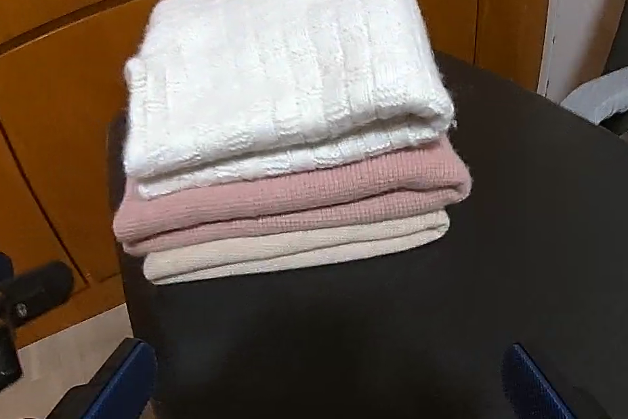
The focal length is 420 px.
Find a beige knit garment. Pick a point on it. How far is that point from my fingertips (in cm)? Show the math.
Where the fingertips would meet: at (330, 330), depth ≈ 12.9 cm
Beige knit garment: at (281, 251), depth ≈ 33.4 cm
Forward = object depth − fingertip depth = 33.4 − 12.9 = 20.5 cm
Right of the fingertips ≈ -3.8 cm
Down from the fingertips ≈ -0.7 cm
Straight-line distance = √(forward² + right² + down²) = √(20.5² + (-3.8)² + (-0.7)²) = 20.9 cm
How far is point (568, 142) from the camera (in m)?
0.43
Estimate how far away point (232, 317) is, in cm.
30.8
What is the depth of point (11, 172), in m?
0.69
